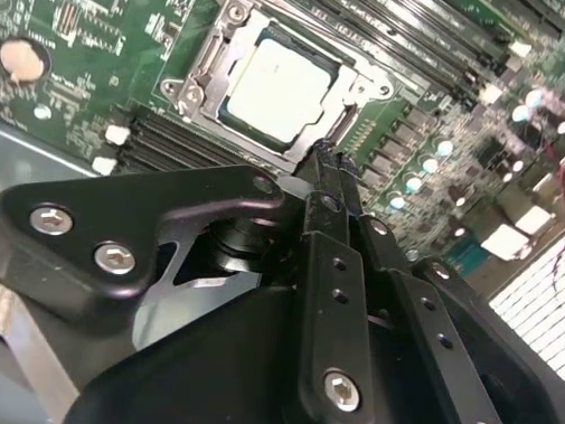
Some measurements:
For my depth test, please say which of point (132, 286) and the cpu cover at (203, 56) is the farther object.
Of point (132, 286) and the cpu cover at (203, 56), the more remote from the camera is the cpu cover at (203, 56).
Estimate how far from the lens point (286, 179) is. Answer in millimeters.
The z-distance from the camera to point (286, 179) is 133 mm.
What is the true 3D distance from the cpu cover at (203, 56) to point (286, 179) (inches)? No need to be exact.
The distance separating the cpu cover at (203, 56) and point (286, 179) is roughly 4 in.
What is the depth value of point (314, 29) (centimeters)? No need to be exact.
The range from the camera to point (314, 29) is 21 cm.
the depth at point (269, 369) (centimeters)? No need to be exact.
Seen from the camera, point (269, 369) lies at a depth of 7 cm.
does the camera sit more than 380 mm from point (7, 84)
no
